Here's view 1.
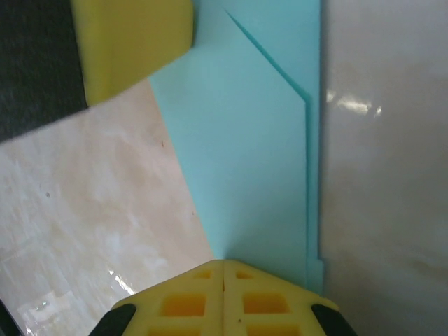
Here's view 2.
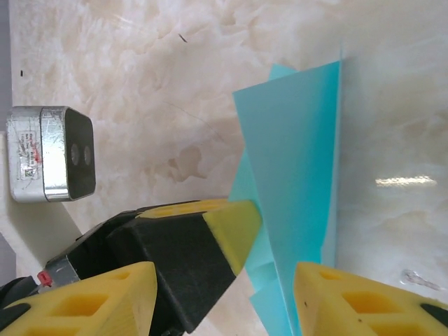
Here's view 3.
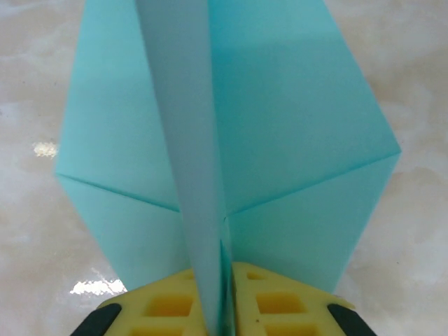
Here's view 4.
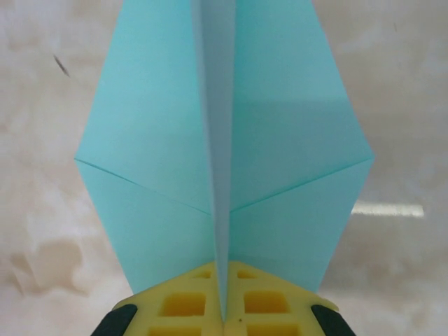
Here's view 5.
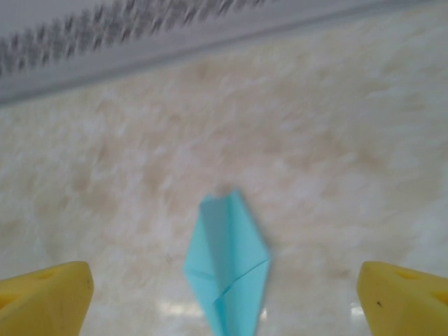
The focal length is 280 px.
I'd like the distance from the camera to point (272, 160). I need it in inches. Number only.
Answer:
13.8
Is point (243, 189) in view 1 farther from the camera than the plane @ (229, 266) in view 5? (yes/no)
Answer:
no
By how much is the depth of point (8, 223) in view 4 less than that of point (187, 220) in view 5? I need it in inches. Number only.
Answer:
8.3
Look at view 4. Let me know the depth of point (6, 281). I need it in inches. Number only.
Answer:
5.4
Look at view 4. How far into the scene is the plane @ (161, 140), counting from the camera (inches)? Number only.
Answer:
3.9
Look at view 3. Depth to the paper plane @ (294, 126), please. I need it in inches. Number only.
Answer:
3.6
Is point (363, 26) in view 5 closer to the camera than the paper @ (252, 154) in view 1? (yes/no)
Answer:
no
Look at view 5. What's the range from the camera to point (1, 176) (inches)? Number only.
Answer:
18.5
